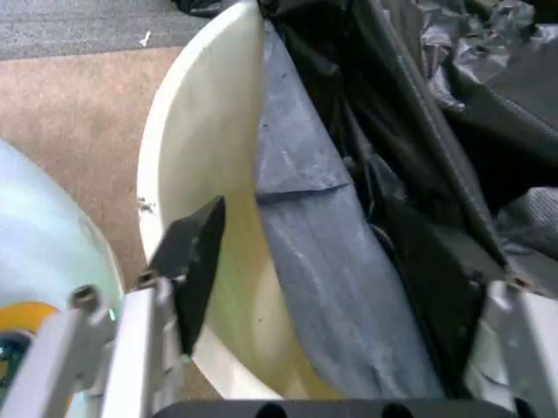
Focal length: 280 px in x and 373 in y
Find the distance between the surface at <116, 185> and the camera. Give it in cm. about 52.5 cm
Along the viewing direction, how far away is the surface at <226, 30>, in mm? about 199 mm
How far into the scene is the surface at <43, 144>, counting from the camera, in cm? about 52.9 cm
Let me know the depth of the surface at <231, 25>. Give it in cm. about 20.1 cm
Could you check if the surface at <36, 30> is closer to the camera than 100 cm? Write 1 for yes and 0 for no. 1
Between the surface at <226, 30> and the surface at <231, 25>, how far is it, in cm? about 0.5 cm
